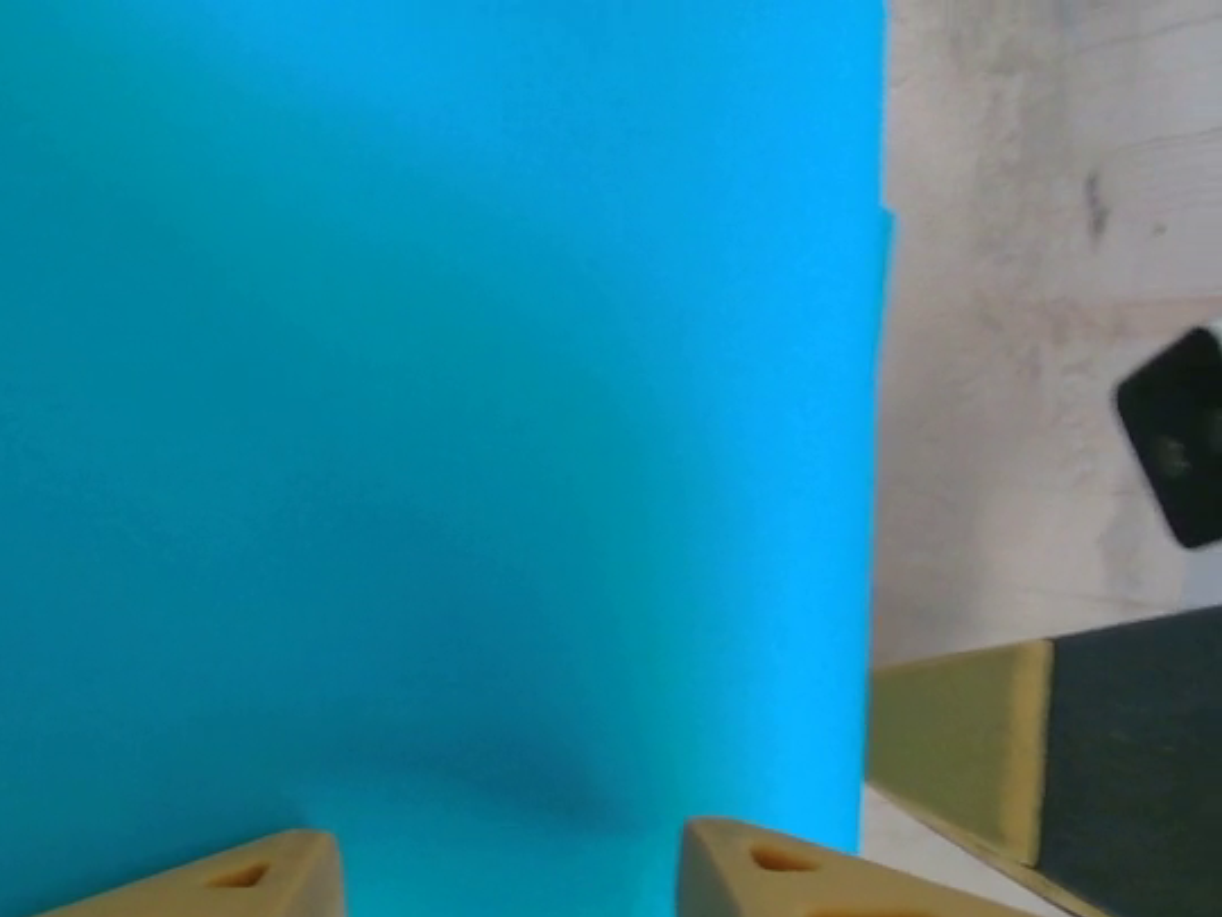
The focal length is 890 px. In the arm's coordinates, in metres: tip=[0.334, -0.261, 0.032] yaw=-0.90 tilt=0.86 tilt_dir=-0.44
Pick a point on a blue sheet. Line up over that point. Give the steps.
Blue sheet: pixel (333, 408)
Where the gripper would land: (443, 833)
Offset right in the image ≈ -0.012 m
Offset up in the image ≈ 0.048 m
Image right, in the arm's axes = (cos(yaw), sin(yaw)) = (cos(-0.90), sin(-0.90)) = (0.622, -0.783)
Image up, in the arm's axes = (-sin(yaw), cos(yaw)) = (0.783, 0.622)
Move = offset right · image right + offset up · image up = -0.012 · (0.622, -0.783) + 0.048 · (0.783, 0.622) = (0.030, 0.039) m
New position = tip + move = (0.334, -0.261) + (0.030, 0.039) = (0.364, -0.222) m
Distance to move = √(0.030² + 0.039²) = 0.049 m
Lined up to begin with (within 0.02 m)? 0.049 ≥ 0.02, so no
